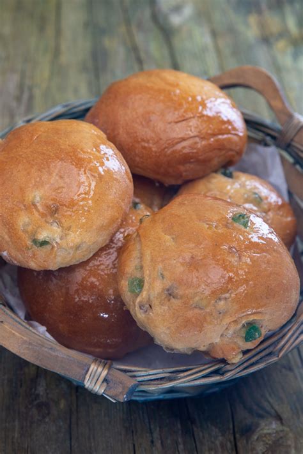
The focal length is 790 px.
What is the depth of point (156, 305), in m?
0.427
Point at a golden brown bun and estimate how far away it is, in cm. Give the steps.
Location: (207, 277)
Edge pixels: (120, 254), (296, 301)
Apparent size = √((296 − 120)² + (301 − 254)²) = 182 px
Actual size ≈ 10.0 cm
Distance from the camera = focal length × actual size / apparent size = 790 × 10.0 / 182 = 43.4 cm
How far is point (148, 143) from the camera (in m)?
0.509
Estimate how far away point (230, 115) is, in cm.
52.5
